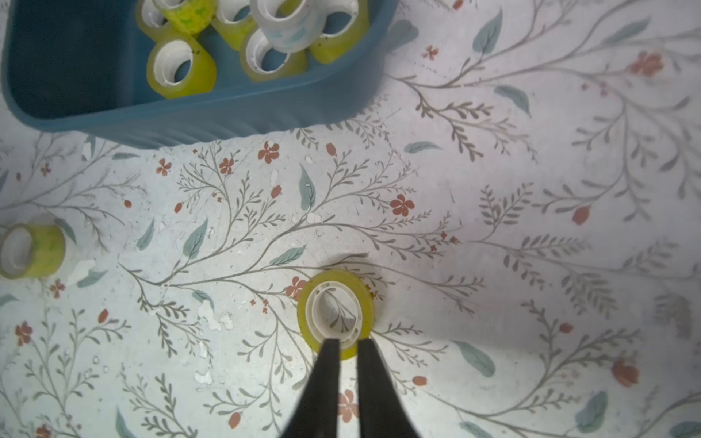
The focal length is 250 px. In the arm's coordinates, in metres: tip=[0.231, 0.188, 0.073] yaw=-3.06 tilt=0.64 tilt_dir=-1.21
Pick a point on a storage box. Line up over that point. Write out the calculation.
Storage box: at (227, 113)
Going straight down, the gripper lands at: (367, 318)
Offset right in the picture ≈ -0.071 m
Offset up in the picture ≈ 0.108 m
Picture right, in the arm's axes = (cos(yaw), sin(yaw)) = (cos(-3.06), sin(-3.06)) = (-0.997, -0.082)
Picture up, in the arm's axes = (-sin(yaw), cos(yaw)) = (0.082, -0.997)
Move = offset right × picture right + offset up × picture up = -0.071 × (-0.997, -0.082) + 0.108 × (0.082, -0.997) = (0.080, -0.102) m
Goal = tip + move = (0.231, 0.188) + (0.080, -0.102) = (0.311, 0.086) m
Distance to move = √(0.080² + (-0.102)²) = 0.130 m
Lined up already (within 0.02 m)? 0.130 ≥ 0.02, so no
